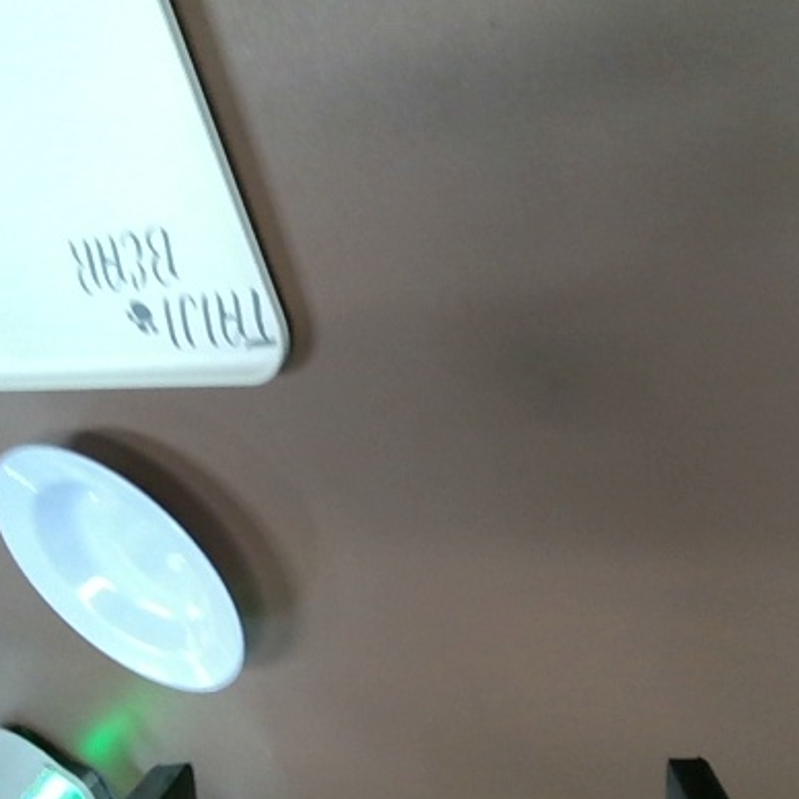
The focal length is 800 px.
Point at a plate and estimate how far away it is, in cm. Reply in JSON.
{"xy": [118, 569], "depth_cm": 61.6}
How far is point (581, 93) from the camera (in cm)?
29.0
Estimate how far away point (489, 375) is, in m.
0.38
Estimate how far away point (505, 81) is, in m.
0.30
